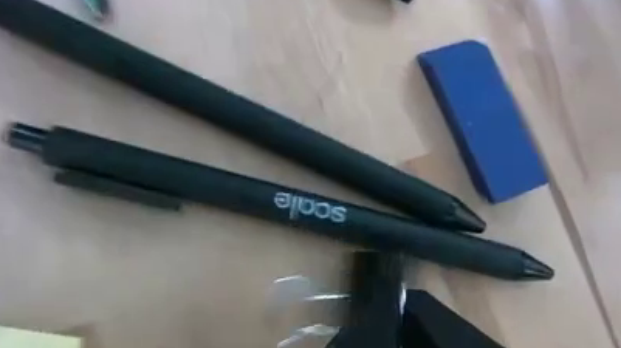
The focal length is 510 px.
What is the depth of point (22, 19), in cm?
11.8
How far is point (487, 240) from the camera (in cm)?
14.0
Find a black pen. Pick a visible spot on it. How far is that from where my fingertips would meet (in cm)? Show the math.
Where the fingertips would meet: pixel (409, 320), depth ≈ 10.9 cm
Black pen: pixel (104, 166), depth ≈ 11.8 cm
Forward = object depth - fingertip depth = 11.8 - 10.9 = 0.9 cm
Right of the fingertips ≈ -7.1 cm
Down from the fingertips ≈ -3.5 cm
Total distance = √(forward² + right² + down²) = √(0.9² + (-7.1)² + (-3.5)²) = 8.0 cm
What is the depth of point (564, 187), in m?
0.155
